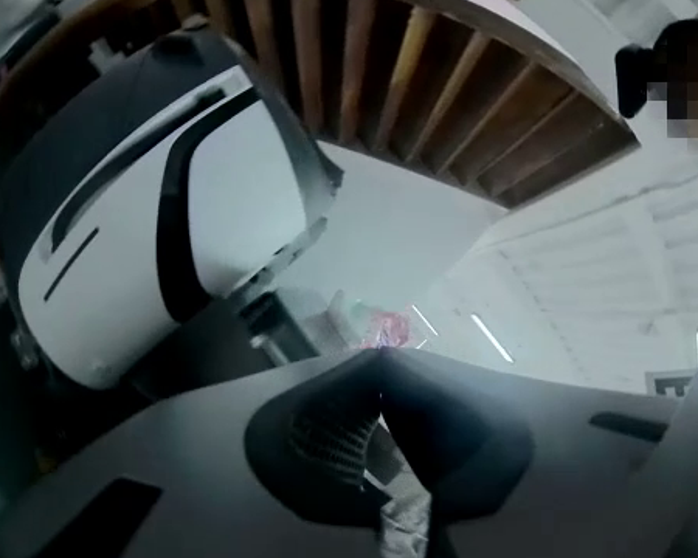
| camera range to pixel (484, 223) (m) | 1.91 |
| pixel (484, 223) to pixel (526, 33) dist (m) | 1.60 |
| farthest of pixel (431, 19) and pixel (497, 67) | pixel (497, 67) |
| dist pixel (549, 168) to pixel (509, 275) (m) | 1.71 |
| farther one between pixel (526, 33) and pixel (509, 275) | pixel (509, 275) |
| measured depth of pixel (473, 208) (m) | 1.89 |
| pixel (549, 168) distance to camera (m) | 1.26 |
